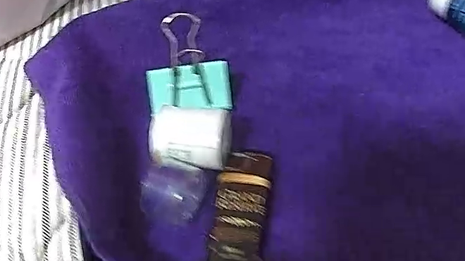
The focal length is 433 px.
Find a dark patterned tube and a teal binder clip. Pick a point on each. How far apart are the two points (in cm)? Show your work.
Dark patterned tube: at (237, 238), depth: about 17.8 cm
Teal binder clip: at (191, 84), depth: about 21.7 cm
Gap across the image: about 8.1 cm
Depth gap = 21.7 - 17.8 = 3.9 cm
Straight-line distance = sqrt(gap across the image^2 + depth gap^2) = sqrt(8.1^2 + 3.9^2) = 9.0 cm
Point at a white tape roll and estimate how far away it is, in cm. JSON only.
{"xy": [191, 136], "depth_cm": 18.7}
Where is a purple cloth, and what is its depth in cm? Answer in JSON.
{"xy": [340, 136], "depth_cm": 22.2}
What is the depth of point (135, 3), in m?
0.231
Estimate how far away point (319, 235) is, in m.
0.192
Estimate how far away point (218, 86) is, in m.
0.221
